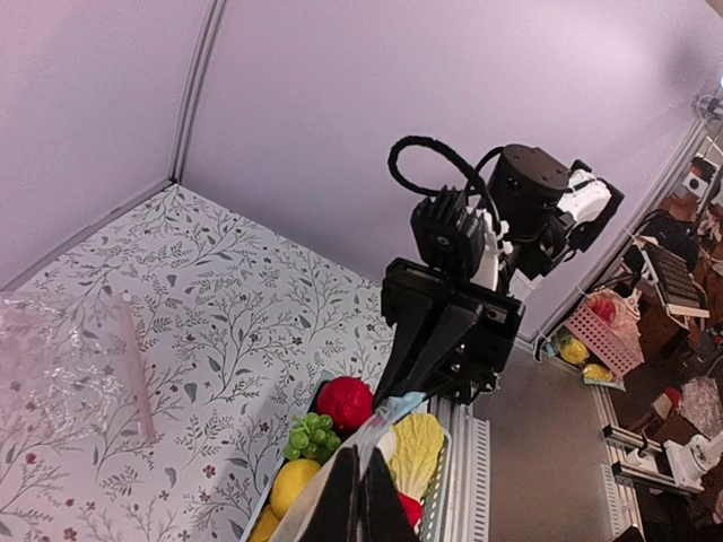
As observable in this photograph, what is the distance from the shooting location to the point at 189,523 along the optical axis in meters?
0.350

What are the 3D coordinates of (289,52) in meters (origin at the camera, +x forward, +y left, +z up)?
(0.710, 0.141, 0.444)

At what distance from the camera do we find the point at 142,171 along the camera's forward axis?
761mm

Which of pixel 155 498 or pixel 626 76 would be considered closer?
pixel 155 498

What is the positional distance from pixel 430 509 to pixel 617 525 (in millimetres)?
511

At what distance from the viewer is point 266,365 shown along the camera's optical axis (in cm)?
57.8

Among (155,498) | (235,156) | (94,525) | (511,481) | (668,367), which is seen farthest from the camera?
(668,367)

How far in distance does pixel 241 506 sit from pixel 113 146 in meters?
0.658

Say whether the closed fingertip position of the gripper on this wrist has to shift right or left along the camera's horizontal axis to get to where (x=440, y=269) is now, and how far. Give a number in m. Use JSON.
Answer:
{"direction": "right", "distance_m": 0.051}

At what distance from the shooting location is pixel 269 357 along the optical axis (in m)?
0.595

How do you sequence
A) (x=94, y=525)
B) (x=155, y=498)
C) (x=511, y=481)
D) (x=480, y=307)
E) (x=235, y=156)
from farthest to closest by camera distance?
(x=235, y=156), (x=511, y=481), (x=155, y=498), (x=94, y=525), (x=480, y=307)

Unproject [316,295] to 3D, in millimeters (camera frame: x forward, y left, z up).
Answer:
(757, 81, -58)

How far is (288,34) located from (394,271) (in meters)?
0.664

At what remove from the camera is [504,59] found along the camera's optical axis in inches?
24.75

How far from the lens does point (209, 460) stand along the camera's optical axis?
0.425 metres

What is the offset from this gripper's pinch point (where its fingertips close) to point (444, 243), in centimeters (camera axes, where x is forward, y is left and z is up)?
(10.9, -4.6, 6.4)

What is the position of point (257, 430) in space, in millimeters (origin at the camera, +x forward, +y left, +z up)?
(486, 139, -227)

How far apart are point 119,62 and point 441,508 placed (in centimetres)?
86.3

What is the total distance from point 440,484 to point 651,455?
783mm

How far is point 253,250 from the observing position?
0.781 metres

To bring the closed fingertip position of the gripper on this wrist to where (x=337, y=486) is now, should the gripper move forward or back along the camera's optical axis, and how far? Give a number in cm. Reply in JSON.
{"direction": "back", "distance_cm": 2.1}

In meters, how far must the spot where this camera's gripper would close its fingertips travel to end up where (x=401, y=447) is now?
0.398

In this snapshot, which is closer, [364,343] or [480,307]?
[480,307]

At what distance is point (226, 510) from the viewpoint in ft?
1.251

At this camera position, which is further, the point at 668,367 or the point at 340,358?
the point at 668,367

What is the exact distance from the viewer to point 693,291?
73.5 centimetres

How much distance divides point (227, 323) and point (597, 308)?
2.867ft
